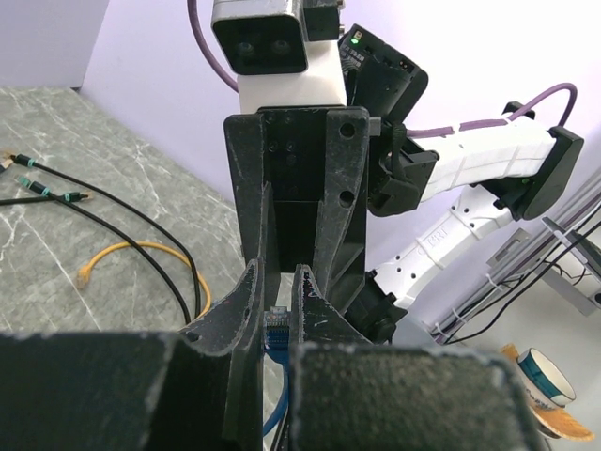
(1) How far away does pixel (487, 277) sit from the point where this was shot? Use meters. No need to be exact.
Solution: roughly 0.79 m
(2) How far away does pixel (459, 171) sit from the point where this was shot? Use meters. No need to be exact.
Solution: roughly 0.36 m
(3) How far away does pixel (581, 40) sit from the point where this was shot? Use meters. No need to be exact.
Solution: roughly 0.60 m
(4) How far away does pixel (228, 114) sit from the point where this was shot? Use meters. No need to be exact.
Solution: roughly 0.80 m
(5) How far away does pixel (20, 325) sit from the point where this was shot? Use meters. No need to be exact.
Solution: roughly 0.36 m
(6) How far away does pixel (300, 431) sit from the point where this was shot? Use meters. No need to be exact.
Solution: roughly 0.03 m
